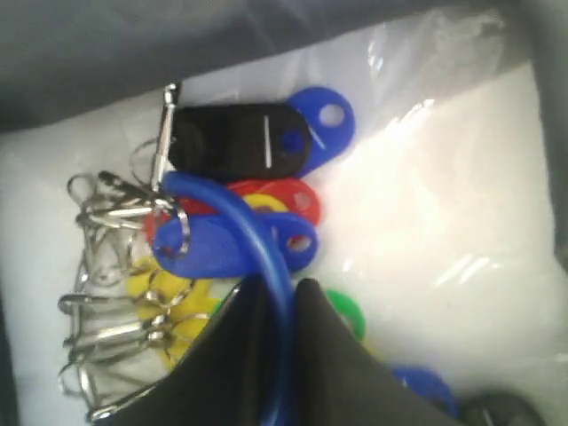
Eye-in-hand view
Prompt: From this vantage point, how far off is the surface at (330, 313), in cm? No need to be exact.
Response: 10 centimetres

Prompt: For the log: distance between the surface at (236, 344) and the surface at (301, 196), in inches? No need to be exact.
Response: 2 inches

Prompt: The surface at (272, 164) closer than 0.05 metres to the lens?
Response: no

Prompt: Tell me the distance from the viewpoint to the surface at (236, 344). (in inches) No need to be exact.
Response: 3 inches

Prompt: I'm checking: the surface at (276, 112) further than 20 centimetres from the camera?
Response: no

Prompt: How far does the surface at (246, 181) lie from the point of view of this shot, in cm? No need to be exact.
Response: 12 centimetres

